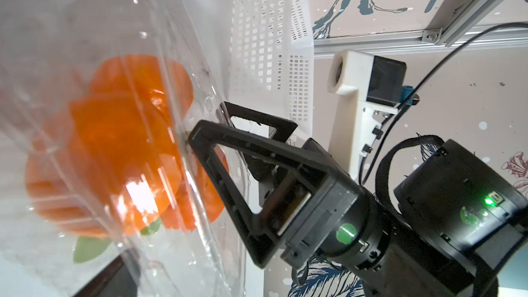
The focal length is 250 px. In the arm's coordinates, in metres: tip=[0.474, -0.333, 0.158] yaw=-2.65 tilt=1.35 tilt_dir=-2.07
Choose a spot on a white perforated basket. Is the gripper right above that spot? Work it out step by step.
White perforated basket: at (272, 34)
Going straight down, the gripper lands at: (6, 225)
Offset right in the picture: about 0.240 m
Offset up in the picture: about 0.182 m
Picture right, in the arm's axes = (cos(yaw), sin(yaw)) = (cos(-2.65), sin(-2.65)) = (-0.882, -0.472)
Picture up, in the arm's axes = (-sin(yaw), cos(yaw)) = (0.472, -0.882)
Move = offset right * picture right + offset up * picture up = 0.240 * (-0.882, -0.472) + 0.182 * (0.472, -0.882) = (-0.126, -0.274) m
Goal = tip + move = (0.474, -0.333) + (-0.126, -0.274) = (0.348, -0.607) m
Length of the move = sqrt((-0.126)^2 + (-0.274)^2) = 0.302 m
Lined up (within 0.02 m)? 0.302 >= 0.02, so no
